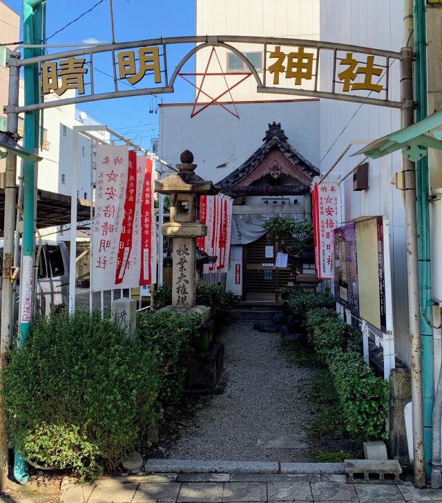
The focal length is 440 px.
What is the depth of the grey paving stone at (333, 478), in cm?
464.1
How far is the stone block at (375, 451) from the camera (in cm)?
470.3
